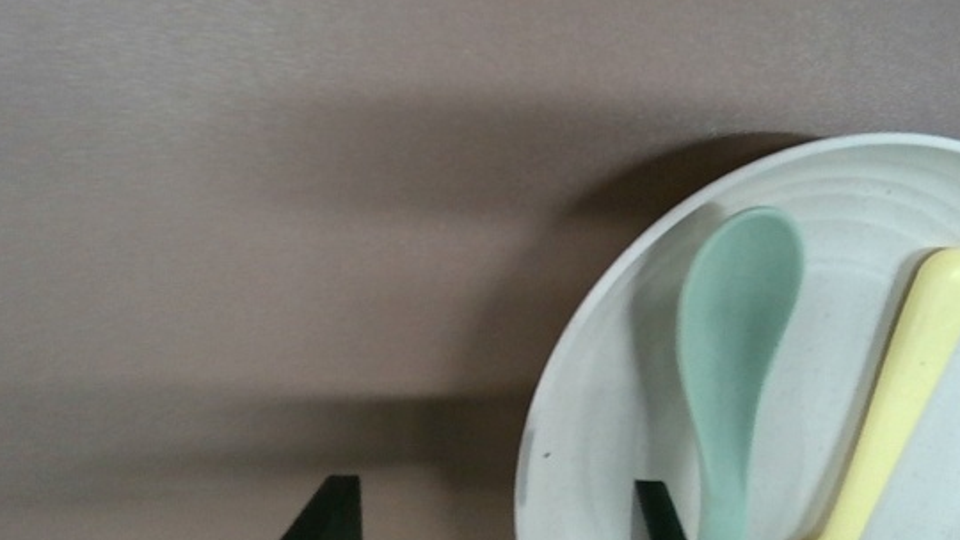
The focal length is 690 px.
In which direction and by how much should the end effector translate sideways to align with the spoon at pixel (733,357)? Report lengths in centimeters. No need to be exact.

7 cm to the right

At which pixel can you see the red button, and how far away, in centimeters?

not in view

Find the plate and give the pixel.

(587,464)

